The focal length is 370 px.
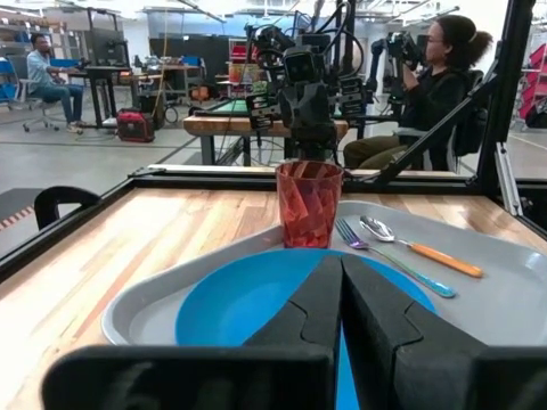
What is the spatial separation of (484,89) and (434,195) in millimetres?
227

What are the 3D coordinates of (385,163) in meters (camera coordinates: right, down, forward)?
(0.643, -0.237, 2.059)

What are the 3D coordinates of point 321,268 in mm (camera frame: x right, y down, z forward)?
(12, 16, 92)

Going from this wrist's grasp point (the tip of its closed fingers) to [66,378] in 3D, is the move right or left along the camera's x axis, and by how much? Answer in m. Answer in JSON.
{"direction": "left", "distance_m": 0.041}

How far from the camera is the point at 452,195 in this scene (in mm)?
745

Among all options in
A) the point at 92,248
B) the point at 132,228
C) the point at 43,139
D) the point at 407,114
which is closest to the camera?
the point at 92,248

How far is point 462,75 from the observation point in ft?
5.885

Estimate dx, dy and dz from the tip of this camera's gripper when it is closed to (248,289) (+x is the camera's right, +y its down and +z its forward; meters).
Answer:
(-0.048, 0.077, 0.317)

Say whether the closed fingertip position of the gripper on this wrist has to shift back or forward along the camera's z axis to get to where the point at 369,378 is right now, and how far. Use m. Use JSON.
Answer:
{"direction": "back", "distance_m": 0.036}

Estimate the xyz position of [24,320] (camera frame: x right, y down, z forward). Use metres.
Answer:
(-0.251, 0.117, 0.396)

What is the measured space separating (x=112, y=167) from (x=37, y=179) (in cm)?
65.9

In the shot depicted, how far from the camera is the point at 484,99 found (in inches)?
26.98

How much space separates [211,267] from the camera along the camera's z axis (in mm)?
466

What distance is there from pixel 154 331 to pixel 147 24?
608.6 cm

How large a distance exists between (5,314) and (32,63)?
227.66 inches

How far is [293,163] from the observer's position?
0.519m

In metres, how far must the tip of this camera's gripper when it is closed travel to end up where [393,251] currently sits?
0.435

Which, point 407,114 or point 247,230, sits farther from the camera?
point 407,114

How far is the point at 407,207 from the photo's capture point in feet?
2.246

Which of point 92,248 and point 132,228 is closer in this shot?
point 92,248

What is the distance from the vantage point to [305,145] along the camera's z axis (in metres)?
0.693

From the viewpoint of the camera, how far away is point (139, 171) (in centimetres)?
84.1

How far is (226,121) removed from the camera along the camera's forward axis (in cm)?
179.1

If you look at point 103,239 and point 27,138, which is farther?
point 27,138

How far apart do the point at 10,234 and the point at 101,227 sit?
8.039 ft

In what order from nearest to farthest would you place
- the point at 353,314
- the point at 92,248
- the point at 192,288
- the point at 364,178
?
the point at 353,314 < the point at 192,288 < the point at 92,248 < the point at 364,178

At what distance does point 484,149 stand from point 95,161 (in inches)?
168.88
